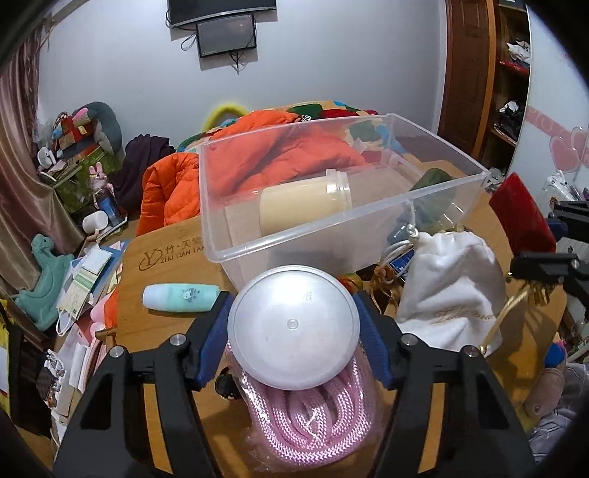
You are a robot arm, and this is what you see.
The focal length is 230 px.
Looking at this photo, would you say pixel [444, 156] is nearer to the camera than pixel [276, 257]?
(A) Yes (B) No
B
Is the camera more than 3 m away from pixel [242, 61]?
(A) No (B) Yes
A
I need the actual distance from pixel [426, 236] to pixel [444, 156], not the on-screen one.
(A) 1.382 m (B) 0.316 m (C) 0.151 m (D) 0.661 m
C
Is pixel [426, 236] more remote from the camera than pixel [234, 344]?
(A) No (B) Yes
B
What's the distance from my viewpoint to pixel [328, 238]?
(A) 0.193 m (B) 0.132 m
B
